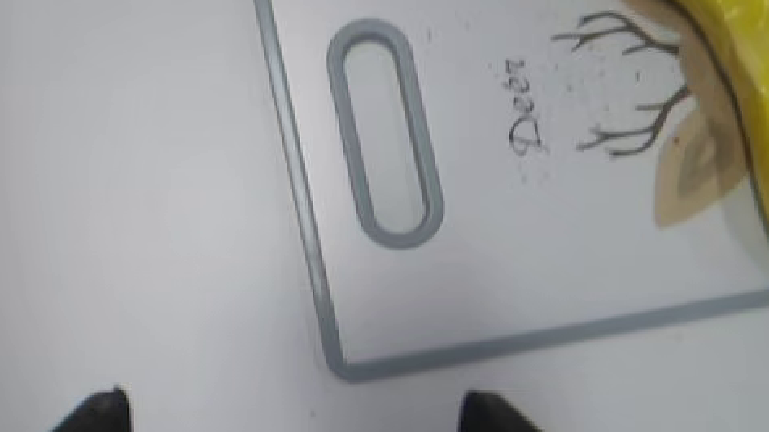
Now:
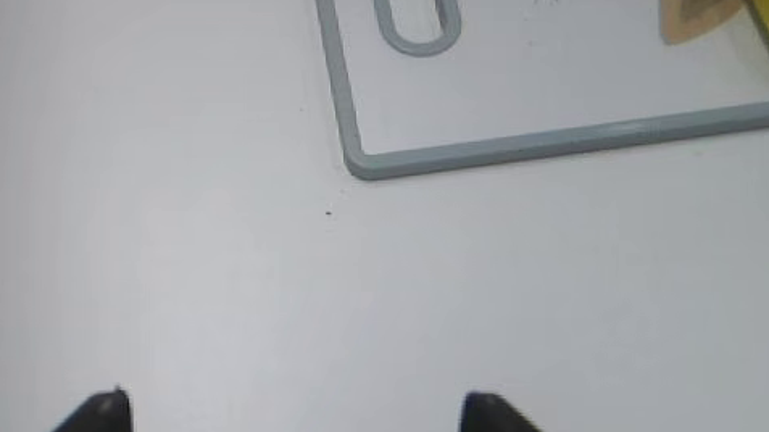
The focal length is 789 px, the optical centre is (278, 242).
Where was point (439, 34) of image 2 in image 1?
[421, 218]
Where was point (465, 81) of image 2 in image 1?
[446, 276]
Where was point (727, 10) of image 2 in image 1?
[728, 182]
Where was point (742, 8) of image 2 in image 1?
[744, 180]
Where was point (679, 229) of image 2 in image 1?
[647, 428]
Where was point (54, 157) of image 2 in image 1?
[40, 366]
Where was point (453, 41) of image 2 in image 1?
[435, 229]
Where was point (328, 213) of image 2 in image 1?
[311, 418]
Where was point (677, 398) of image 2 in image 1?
out of view
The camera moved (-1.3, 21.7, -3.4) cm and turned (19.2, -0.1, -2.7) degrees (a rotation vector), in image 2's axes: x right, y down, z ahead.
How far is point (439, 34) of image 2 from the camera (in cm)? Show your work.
In image 1: (421, 218)
Lens distortion: small
Without the rotation = (421, 218) rotated by (-19.2, 0.1, 2.7) degrees = (424, 497)
Shift in y = 497 - 34 = 463 px
Pixels from centre = 497 - 242 = 255 px
Depth = (focal length * move down - pixels from centre * move ahead) / shift = (789 * 21.7 - 255 * (-3.4)) / 463 = (17121.3 - (-867)) / 463 = 17988.3 / 463 = 38.9 cm
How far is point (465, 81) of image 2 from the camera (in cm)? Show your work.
In image 1: (446, 276)
Lens distortion: small
Without the rotation = (446, 276) rotated by (-19.2, 0.1, 2.7) degrees = (452, 564)
Shift in y = 564 - 81 = 483 px
Pixels from centre = 564 - 242 = 322 px
Depth = (focal length * move down - pixels from centre * move ahead) / shift = (789 * 21.7 - 322 * (-3.4)) / 483 = (17121.3 - (-1094.8)) / 483 = 18216.1 / 483 = 37.7 cm
